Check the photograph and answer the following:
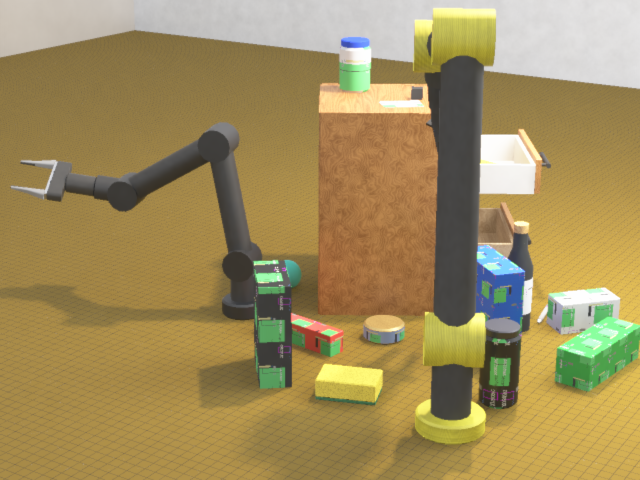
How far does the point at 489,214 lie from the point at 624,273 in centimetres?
35.9

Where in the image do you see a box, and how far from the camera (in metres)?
[272, 324], 2.294 metres

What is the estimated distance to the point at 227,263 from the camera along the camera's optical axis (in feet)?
8.603

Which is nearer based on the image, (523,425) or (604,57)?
(523,425)

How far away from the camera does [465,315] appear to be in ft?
6.853

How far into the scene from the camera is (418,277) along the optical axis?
265.4cm

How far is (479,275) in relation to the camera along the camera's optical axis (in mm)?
2417

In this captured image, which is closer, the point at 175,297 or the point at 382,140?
the point at 382,140

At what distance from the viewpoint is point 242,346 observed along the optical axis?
2521mm

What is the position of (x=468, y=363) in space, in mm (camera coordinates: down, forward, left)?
(210, 2099, -252)

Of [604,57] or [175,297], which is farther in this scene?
[604,57]

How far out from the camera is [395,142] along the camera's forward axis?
100.75 inches

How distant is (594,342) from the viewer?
237.2 centimetres

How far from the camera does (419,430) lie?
2.155 m

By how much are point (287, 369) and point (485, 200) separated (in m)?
1.337

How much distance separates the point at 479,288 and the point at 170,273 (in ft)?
2.740

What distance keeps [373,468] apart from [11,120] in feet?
9.059

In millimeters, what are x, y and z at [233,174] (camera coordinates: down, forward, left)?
(-137, 2582, 181)
